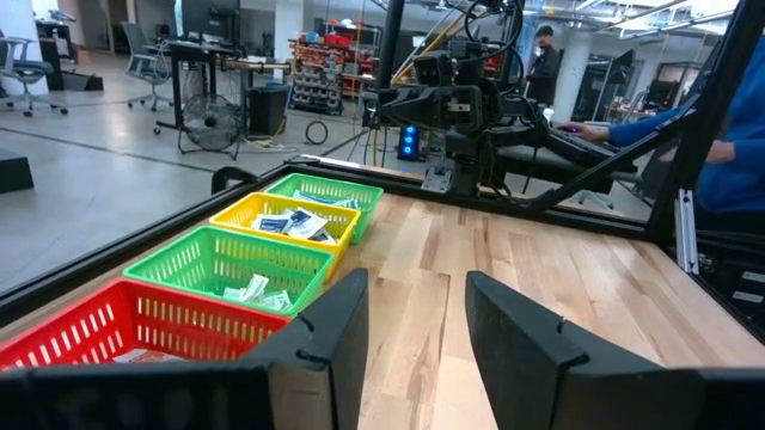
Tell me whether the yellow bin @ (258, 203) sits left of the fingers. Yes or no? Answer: Yes.
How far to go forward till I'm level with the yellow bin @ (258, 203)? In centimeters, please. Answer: Looks like 37.1 cm.
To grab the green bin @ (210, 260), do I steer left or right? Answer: The answer is left.
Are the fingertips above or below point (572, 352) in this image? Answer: In the image, the fingertips are above point (572, 352).
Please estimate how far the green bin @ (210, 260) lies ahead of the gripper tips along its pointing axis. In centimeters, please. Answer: The green bin @ (210, 260) is 26.4 cm ahead.
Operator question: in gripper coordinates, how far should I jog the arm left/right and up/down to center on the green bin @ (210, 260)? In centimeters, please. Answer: You'd move 19.3 cm to the left and 12.2 cm down.
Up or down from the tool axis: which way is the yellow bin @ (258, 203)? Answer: Move the gripper down.
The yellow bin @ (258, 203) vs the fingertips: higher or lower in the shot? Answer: The yellow bin @ (258, 203) is higher in the shot.
